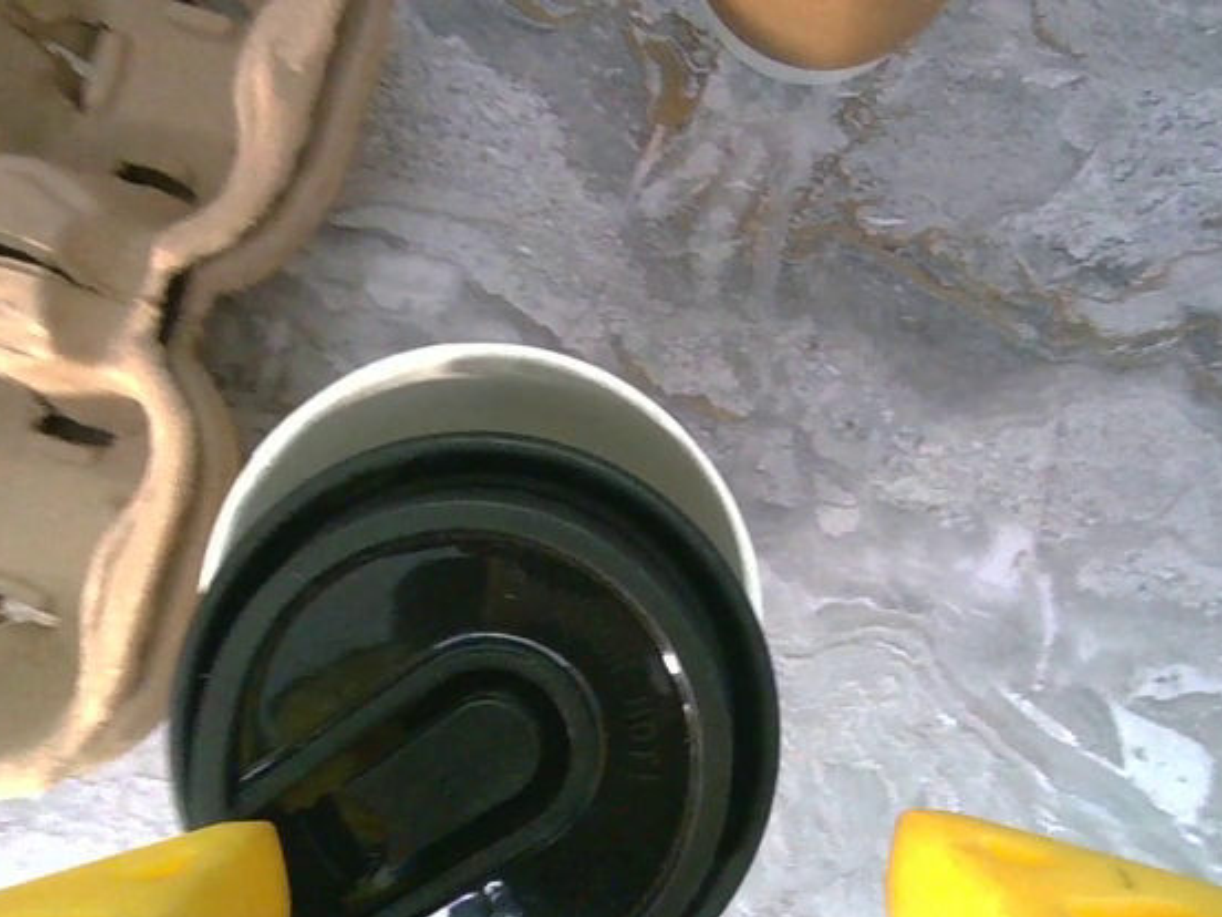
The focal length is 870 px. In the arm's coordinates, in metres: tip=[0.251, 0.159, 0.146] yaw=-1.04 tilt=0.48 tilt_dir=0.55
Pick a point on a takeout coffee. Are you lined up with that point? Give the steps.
Takeout coffee: pixel (477, 754)
Where the gripper would land: (589, 811)
Gap right in the image ≈ -0.014 m
Gap up in the image ≈ 0.008 m
Image right, in the arm's axes = (cos(yaw), sin(yaw)) = (cos(-1.04), sin(-1.04)) = (0.506, -0.862)
Image up, in the arm's axes = (-sin(yaw), cos(yaw)) = (0.862, 0.506)
Move = gap right × image right + gap up × image up = -0.014 × (0.506, -0.862) + 0.008 × (0.862, 0.506) = (0.000, 0.016) m
New position = tip + move = (0.251, 0.159) + (0.000, 0.016) = (0.251, 0.175) m
Distance to move = √(0.000² + 0.016²) = 0.016 m
Lined up (within 0.02 m)? 0.016 < 0.02, so yes
